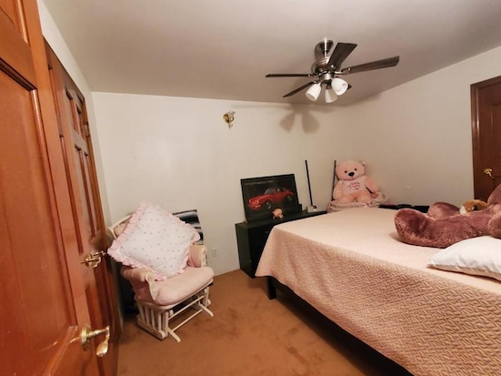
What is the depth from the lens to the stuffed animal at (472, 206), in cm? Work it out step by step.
Opposite edges: (459, 209), (488, 204)
Physical size across the view ≈ 21.5 cm
Size in pixels = √((488 - 459)² + (209 - 204)²) = 29 px
Focal length ≈ 230 px
Depth = focal length × physical size / size in pixels = 230 × 21.5 / 29 = 170.5 cm
